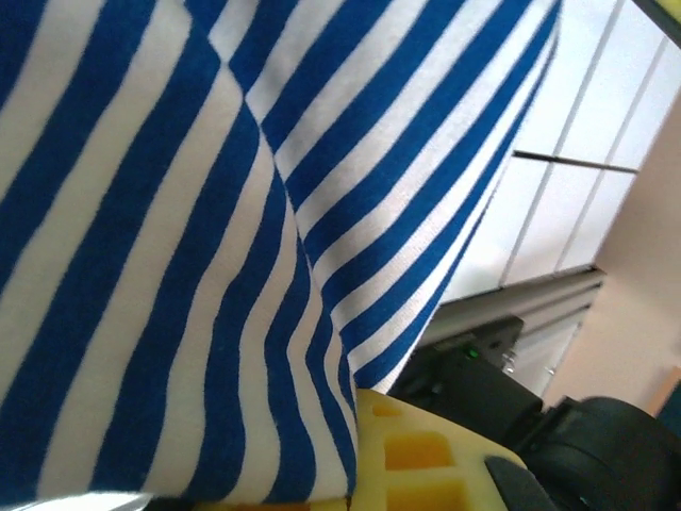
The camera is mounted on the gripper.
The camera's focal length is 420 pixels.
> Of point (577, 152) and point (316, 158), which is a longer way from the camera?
For point (577, 152) versus point (316, 158), the deeper object is point (577, 152).
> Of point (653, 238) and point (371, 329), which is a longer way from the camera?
For point (653, 238) versus point (371, 329), the deeper object is point (653, 238).
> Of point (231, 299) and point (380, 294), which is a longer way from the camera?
For point (231, 299) versus point (380, 294), the deeper object is point (380, 294).
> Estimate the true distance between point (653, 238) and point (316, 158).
Measured point to point, point (653, 238) and point (316, 158) are 51.8 cm apart.
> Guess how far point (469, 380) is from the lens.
The picture puts point (469, 380) at a depth of 27.8 cm.
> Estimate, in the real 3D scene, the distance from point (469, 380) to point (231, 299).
From point (469, 380) to point (231, 299) it is 24.5 cm.
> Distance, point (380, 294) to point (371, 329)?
In the real scene, point (380, 294) and point (371, 329) are separated by 0.9 cm, point to point.
